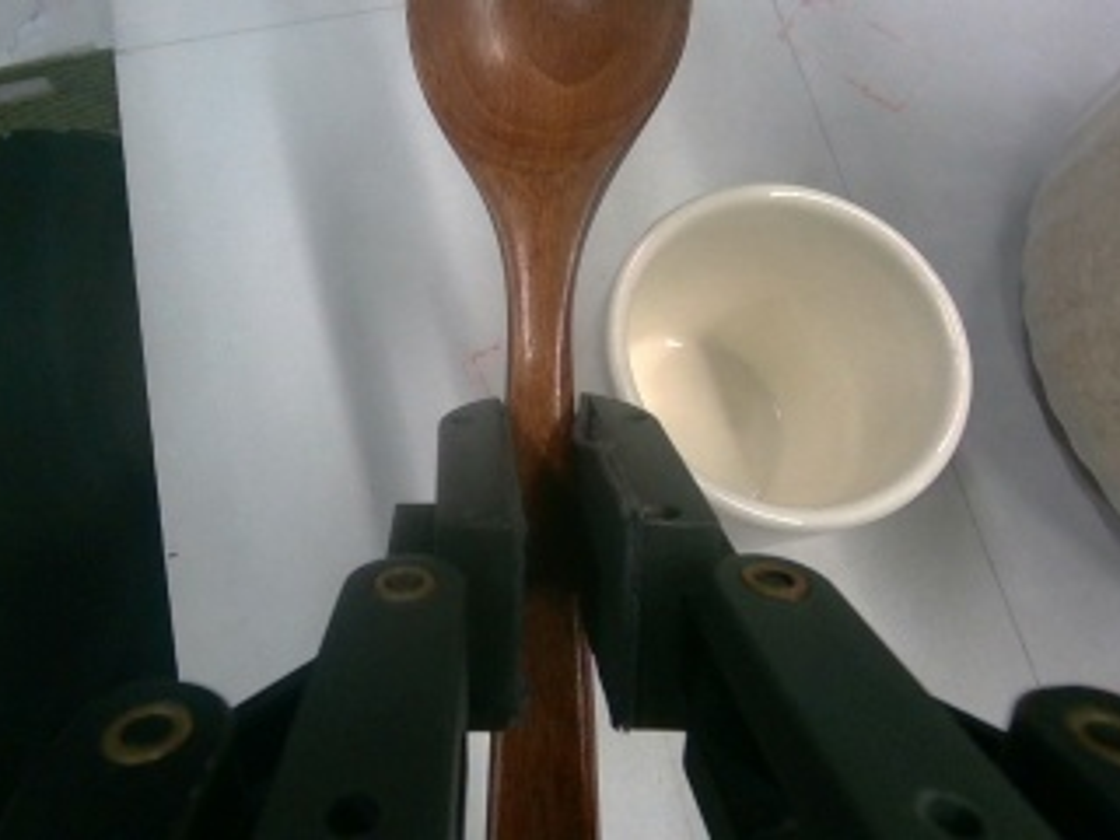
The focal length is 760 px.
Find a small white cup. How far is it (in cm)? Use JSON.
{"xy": [792, 355], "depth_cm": 17.2}
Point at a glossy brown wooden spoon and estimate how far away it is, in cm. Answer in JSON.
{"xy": [544, 71], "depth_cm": 9.0}
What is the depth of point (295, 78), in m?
0.222
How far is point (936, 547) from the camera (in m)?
0.191
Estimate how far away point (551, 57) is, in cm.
9.0
